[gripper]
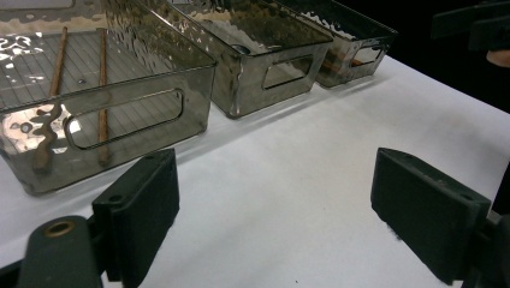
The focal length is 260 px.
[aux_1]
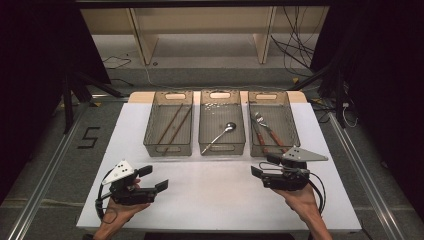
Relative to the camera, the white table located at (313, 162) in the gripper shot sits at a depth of 0.269 m.
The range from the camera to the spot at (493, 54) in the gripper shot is 0.301 m.
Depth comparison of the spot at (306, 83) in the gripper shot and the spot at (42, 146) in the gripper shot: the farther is the spot at (306, 83) in the gripper shot.
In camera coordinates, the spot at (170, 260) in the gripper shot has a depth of 0.170 m.
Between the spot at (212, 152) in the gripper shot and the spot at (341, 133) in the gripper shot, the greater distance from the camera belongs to the spot at (341, 133) in the gripper shot.
